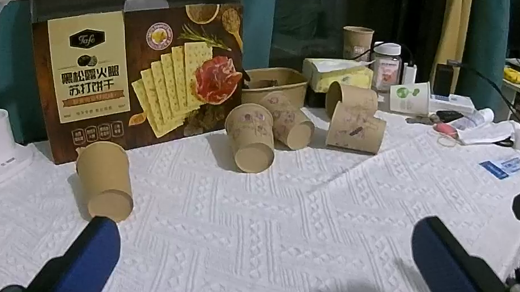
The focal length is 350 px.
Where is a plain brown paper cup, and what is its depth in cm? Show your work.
Location: (292, 127)
Opposite edges: (265, 96), (306, 145)
Span in pixels = √((306 - 265)² + (145 - 96)²) = 64 px
Actual span ≈ 10.4 cm
Distance from the camera = focal length × actual span / span in pixels = 350 × 10.4 / 64 = 56.9 cm
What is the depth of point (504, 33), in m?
0.990
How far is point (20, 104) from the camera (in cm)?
50.8
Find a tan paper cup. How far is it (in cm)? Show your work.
Location: (247, 124)
Opposite edges: (247, 103), (251, 173)
Span in pixels = √((251 - 247)² + (173 - 103)²) = 70 px
Actual span ≈ 10.4 cm
Distance from the camera = focal length × actual span / span in pixels = 350 × 10.4 / 70 = 52.0 cm
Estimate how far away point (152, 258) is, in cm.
31.9
